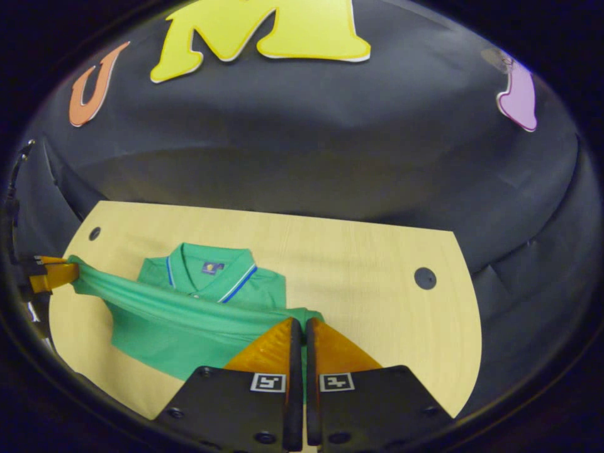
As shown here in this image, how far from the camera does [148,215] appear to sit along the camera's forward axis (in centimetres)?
42.3

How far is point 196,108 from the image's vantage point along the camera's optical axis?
240 mm

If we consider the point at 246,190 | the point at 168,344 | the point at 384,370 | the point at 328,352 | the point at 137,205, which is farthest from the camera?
the point at 137,205

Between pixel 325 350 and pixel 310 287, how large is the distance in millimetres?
239

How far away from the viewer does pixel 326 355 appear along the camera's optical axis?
0.279ft

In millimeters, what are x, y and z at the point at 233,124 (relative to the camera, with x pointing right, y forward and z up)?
(-108, 267, 185)

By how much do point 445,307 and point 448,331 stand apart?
0.187ft

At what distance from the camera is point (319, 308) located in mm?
299

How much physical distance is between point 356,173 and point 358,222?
0.490 ft

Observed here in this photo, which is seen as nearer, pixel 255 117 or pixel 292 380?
pixel 292 380

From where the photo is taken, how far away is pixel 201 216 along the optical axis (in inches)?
17.03

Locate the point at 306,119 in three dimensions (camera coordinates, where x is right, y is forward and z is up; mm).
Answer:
(7, 256, 178)

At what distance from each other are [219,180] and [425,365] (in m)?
0.55

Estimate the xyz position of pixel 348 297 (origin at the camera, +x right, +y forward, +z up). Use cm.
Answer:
(8.0, 31.5, -13.5)

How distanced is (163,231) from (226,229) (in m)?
0.16

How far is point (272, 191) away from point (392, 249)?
28.2cm

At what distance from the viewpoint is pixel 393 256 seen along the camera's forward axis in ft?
1.25

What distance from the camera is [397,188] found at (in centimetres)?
34.6

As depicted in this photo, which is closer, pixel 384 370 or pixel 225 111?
pixel 384 370

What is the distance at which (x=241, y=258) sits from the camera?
0.35 m

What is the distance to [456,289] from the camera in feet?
1.03

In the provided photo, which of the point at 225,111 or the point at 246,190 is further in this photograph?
the point at 246,190

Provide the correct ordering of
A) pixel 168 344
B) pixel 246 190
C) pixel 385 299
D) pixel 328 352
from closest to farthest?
1. pixel 328 352
2. pixel 168 344
3. pixel 385 299
4. pixel 246 190
